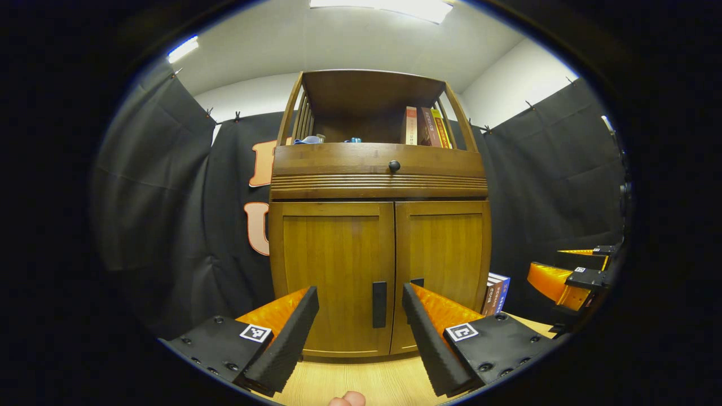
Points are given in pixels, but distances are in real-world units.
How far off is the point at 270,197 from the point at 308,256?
0.173 metres

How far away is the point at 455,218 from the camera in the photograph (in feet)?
1.302

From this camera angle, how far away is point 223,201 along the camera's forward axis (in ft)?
2.671

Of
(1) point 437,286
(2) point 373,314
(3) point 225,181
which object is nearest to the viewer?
(2) point 373,314

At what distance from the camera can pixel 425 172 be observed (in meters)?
0.414

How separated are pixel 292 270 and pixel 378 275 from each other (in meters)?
0.191

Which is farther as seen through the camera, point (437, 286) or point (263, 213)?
point (263, 213)

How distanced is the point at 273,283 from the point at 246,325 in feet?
1.063

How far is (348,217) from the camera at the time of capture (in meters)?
0.382

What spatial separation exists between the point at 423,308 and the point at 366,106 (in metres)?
0.884

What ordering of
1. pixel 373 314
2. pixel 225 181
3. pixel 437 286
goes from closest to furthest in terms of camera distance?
1. pixel 373 314
2. pixel 437 286
3. pixel 225 181

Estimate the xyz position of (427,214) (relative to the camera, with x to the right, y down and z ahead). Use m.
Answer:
(0.156, 0.024, 0.397)

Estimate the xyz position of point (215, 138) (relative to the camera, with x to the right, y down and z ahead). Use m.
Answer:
(-0.952, -0.499, 0.827)

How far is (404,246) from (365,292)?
148 millimetres

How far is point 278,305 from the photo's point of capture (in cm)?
10.4

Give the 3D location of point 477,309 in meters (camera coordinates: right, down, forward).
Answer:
(0.346, 0.348, 0.361)

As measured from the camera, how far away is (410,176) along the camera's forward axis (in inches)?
16.15

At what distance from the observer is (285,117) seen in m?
0.441

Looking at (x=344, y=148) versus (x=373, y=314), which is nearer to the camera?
(x=373, y=314)

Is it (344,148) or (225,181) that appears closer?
(344,148)

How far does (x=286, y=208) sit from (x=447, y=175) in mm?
395

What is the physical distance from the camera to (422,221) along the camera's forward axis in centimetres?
39.4

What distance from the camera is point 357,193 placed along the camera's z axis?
39.3 cm
